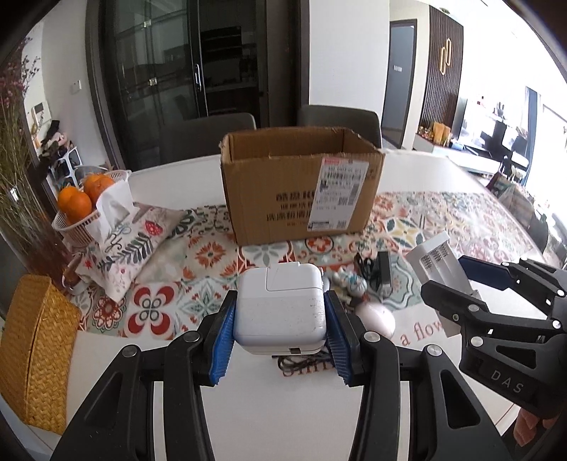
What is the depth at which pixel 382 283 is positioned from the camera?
0.279 meters

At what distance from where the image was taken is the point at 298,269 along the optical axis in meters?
0.109

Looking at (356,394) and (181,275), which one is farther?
(181,275)

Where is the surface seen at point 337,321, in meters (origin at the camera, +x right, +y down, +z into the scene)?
(0.024, 0.034, 0.087)

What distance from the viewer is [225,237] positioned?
38.7 cm

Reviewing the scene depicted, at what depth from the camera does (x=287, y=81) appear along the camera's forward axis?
1.318 meters

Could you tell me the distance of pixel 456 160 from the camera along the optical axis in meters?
2.059

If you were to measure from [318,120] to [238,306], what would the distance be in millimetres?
904

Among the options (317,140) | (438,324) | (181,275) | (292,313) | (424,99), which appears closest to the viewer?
(292,313)

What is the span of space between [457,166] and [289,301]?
3.334 ft

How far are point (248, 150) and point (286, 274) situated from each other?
0.355m

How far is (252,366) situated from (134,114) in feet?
5.926

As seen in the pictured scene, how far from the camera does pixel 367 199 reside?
0.335m

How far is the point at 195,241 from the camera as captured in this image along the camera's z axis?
0.381m

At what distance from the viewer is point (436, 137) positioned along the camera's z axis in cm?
197.7

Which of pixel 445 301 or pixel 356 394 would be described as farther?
pixel 356 394

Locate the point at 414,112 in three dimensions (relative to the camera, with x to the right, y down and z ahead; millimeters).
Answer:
(1787, -1719, 2143)

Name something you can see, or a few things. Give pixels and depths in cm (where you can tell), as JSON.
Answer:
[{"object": "woven yellow box", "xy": [35, 351]}, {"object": "patterned tissue pouch", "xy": [123, 245], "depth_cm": 29.3}, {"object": "white power adapter", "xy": [280, 312], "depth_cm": 9.7}, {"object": "oval silver case", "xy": [376, 315], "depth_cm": 24.2}, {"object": "open cardboard box", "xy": [301, 187], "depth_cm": 30.5}]
